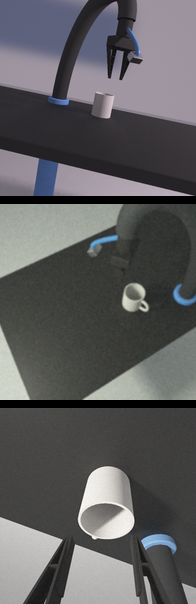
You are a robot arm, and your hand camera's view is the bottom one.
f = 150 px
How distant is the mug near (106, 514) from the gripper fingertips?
14.3 cm in a straight line.
